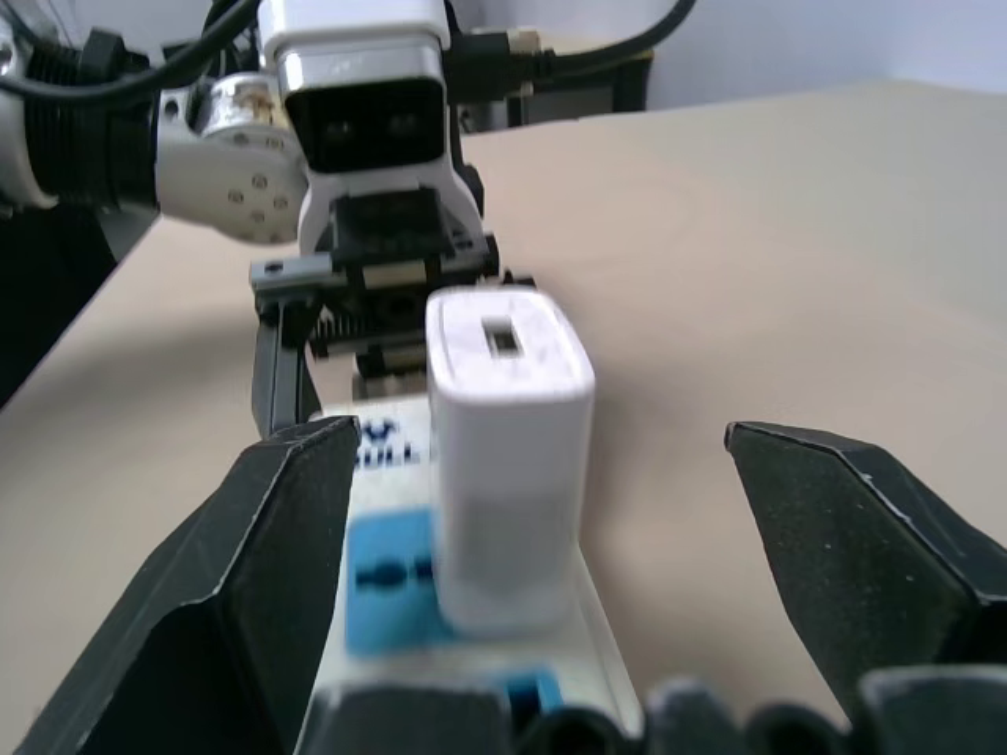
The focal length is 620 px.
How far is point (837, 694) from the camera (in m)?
0.075
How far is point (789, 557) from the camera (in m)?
0.086
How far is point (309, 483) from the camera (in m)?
0.081
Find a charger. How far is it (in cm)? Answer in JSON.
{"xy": [509, 365], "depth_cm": 9.6}
